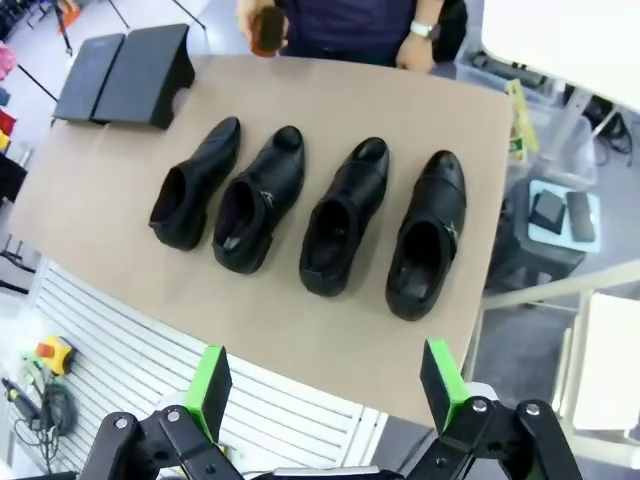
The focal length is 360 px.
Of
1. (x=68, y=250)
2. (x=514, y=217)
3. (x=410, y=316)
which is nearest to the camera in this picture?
(x=410, y=316)

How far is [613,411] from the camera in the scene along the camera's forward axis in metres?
0.550

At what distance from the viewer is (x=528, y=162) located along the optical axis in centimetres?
115.8

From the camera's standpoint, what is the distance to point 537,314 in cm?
125.3

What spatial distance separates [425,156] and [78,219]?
75.0cm

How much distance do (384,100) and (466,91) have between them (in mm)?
160

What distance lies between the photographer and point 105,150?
0.757m

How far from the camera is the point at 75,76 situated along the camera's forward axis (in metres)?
0.770

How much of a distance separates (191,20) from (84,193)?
7.005ft

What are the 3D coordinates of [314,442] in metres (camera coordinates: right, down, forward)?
(-0.009, 0.358, 0.607)

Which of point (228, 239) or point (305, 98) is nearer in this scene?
point (228, 239)

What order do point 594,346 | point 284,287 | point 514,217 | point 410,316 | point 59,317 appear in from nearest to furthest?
point 410,316 → point 284,287 → point 594,346 → point 59,317 → point 514,217

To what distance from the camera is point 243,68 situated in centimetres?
73.1

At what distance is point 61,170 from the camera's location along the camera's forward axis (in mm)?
783

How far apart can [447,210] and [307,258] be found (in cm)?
20.6

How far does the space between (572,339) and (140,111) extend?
1245 millimetres

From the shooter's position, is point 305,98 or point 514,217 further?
point 514,217

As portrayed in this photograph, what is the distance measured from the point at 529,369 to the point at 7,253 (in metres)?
2.929

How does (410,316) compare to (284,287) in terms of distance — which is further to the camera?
(284,287)

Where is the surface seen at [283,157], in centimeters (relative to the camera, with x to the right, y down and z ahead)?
(-6.0, -15.1, 59.2)

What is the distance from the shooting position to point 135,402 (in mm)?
699

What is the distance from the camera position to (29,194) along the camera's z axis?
796 millimetres

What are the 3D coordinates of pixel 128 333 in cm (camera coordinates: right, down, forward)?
(-44.4, 19.8, 75.3)
